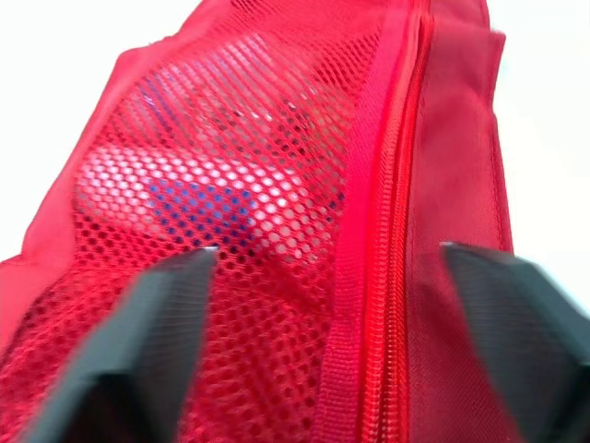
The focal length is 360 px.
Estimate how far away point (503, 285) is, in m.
0.076
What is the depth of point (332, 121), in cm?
12.8
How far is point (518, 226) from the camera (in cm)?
11.8
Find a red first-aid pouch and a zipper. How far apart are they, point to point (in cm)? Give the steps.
Red first-aid pouch: pixel (310, 138), depth ≈ 12.7 cm
Zipper: pixel (383, 396), depth ≈ 8.8 cm
Difference in the image plane ≈ 7.4 cm
Depth difference = 12.7 - 8.8 = 3.9 cm
Total distance = √(difference in the image plane² + depth difference²) = √(7.4² + 3.9²) = 8.4 cm
